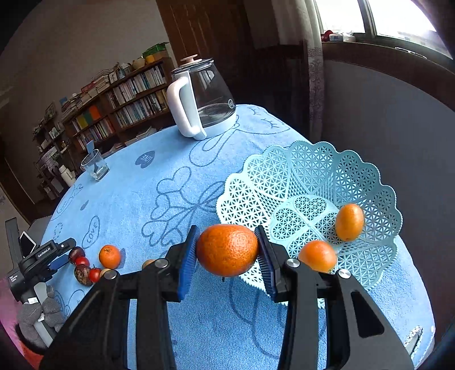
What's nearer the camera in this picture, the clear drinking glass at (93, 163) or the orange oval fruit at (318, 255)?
the orange oval fruit
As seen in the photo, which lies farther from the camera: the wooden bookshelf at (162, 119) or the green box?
the wooden bookshelf
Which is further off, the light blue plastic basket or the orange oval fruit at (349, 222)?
the light blue plastic basket
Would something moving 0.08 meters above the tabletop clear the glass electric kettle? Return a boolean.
false
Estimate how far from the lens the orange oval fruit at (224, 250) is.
0.092 meters
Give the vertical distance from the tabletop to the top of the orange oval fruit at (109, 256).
0.029 meters
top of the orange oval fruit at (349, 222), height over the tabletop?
0.037 meters
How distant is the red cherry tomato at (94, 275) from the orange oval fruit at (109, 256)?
0.049 meters
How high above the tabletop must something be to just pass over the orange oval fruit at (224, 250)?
0.111 meters
